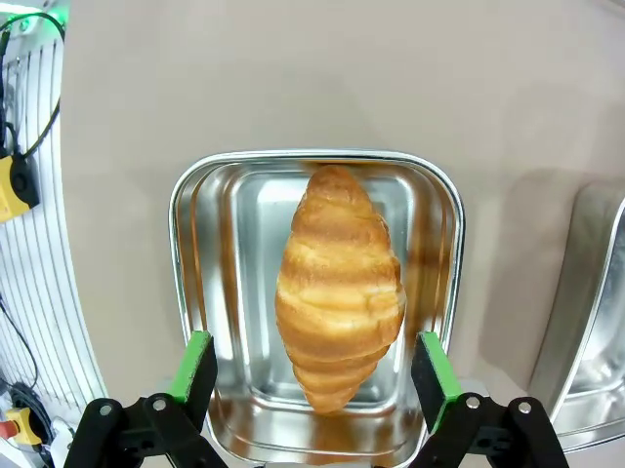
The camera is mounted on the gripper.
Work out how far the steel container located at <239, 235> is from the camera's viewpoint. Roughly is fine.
204 millimeters
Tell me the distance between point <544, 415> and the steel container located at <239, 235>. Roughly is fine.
176 millimeters
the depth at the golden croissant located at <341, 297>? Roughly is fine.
158 millimeters
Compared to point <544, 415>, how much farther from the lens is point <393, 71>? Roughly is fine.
98 millimeters
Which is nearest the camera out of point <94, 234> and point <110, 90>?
point <110, 90>
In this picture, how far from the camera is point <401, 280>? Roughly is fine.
198 millimeters
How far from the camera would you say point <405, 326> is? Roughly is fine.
204 millimeters
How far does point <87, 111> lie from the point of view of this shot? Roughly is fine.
200 millimeters
